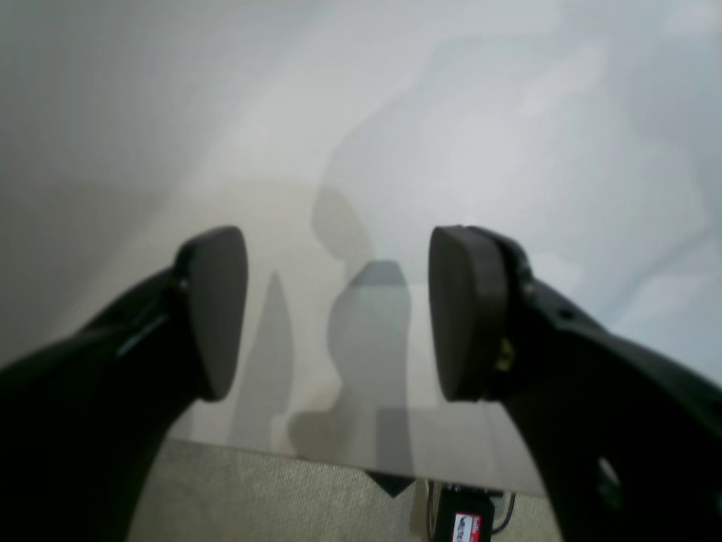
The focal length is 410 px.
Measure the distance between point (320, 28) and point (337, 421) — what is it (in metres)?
0.139

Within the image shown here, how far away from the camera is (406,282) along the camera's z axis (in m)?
0.146

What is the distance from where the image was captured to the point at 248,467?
30.97 inches

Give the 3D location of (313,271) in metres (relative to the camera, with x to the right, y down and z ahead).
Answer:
(-0.017, 0.000, 0.146)

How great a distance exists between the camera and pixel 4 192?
14.4cm

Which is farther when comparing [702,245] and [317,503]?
[317,503]

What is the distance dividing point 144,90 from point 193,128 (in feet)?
0.073

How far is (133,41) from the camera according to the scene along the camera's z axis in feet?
0.466

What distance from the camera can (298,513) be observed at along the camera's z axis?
0.787 m

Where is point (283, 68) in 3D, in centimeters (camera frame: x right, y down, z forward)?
(-2.7, -7.1, 14.3)

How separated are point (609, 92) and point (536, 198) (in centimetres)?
4.5

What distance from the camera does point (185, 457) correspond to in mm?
787

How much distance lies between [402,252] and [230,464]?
796 mm

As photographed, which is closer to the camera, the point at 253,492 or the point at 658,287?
the point at 658,287

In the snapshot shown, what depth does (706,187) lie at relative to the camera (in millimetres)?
148

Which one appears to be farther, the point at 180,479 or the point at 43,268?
the point at 180,479

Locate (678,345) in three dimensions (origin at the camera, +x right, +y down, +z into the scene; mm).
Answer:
(112, 26, 147)

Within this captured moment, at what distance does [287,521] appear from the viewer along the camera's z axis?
0.788 metres

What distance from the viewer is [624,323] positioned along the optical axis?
15.0 cm

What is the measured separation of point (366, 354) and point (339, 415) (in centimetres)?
2.4

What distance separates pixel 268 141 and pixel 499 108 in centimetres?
8.2
